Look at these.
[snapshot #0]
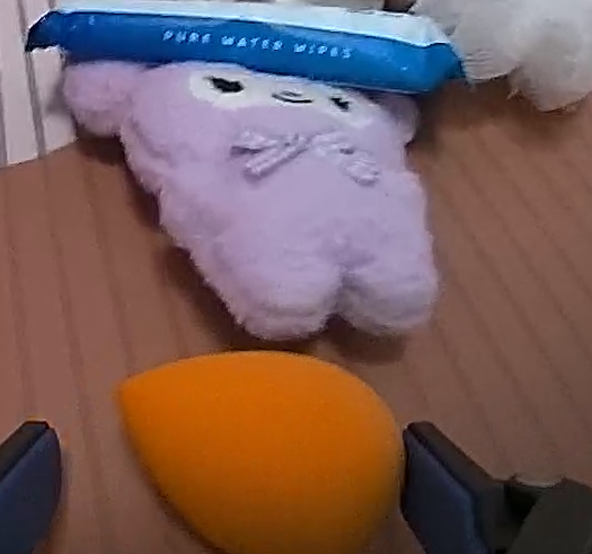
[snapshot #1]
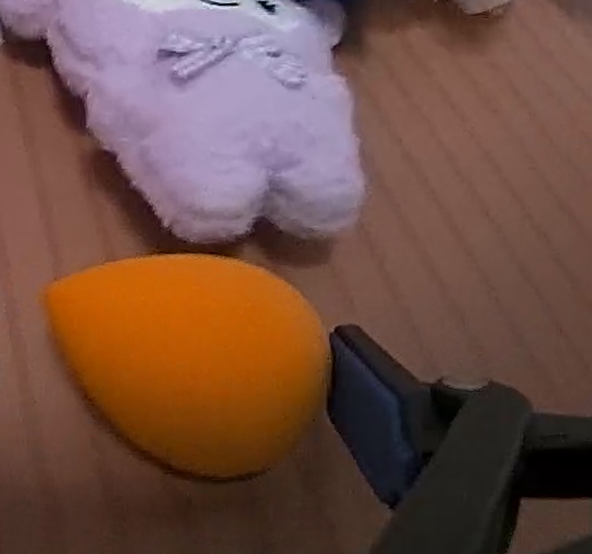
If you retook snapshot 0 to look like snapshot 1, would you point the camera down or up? Down
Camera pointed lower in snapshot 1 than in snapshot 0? Yes
